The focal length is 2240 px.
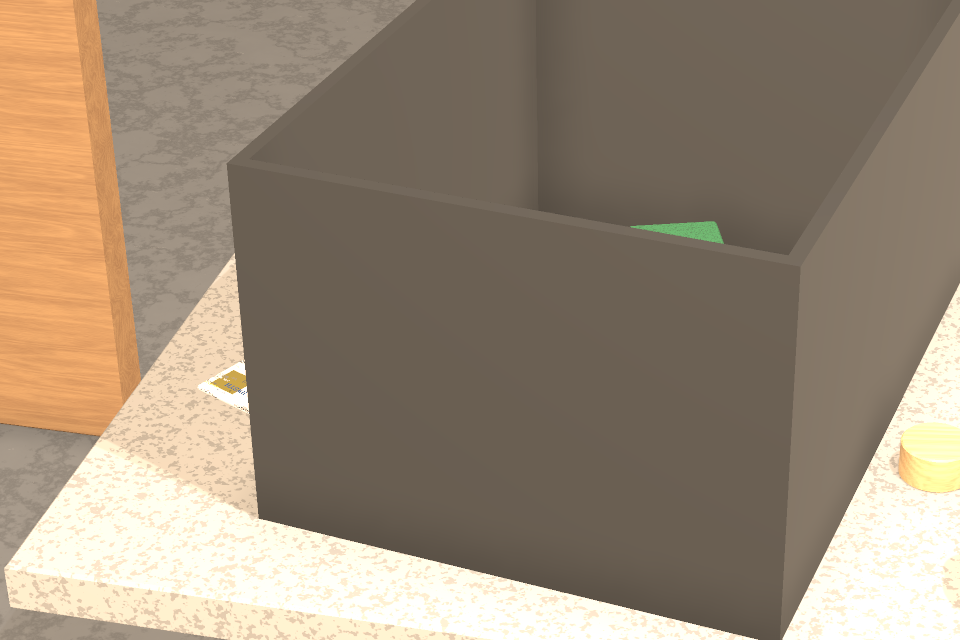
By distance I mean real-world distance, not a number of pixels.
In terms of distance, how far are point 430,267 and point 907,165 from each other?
11.15 inches

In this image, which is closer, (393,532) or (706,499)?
(706,499)

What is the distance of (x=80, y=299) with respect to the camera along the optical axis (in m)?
2.447

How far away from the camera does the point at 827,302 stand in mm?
1095

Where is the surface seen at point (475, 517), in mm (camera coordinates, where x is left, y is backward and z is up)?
(2, -1180, -104)

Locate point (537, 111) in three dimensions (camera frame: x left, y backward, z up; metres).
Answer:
(-0.039, -1.511, 0.141)

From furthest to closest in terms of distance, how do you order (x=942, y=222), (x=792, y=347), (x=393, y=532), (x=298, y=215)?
1. (x=942, y=222)
2. (x=393, y=532)
3. (x=298, y=215)
4. (x=792, y=347)

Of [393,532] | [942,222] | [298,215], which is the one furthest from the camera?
[942,222]

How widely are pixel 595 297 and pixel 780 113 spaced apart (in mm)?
400

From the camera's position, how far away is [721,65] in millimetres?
1438

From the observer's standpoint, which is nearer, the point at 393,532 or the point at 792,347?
the point at 792,347

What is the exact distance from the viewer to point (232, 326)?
142.7 centimetres

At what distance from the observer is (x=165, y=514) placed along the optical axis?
4.104 feet

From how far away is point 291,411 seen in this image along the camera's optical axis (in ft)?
3.927

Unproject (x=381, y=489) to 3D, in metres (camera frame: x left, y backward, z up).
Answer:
(0.053, -1.198, -0.091)

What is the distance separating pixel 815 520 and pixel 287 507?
0.945ft

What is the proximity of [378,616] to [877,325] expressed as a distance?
0.314 m

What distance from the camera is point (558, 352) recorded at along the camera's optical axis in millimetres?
1107

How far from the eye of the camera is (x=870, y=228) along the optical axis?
1.157 m

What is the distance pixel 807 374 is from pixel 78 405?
156.5cm

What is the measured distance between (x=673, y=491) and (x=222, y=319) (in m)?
0.419

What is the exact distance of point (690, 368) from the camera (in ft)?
3.541
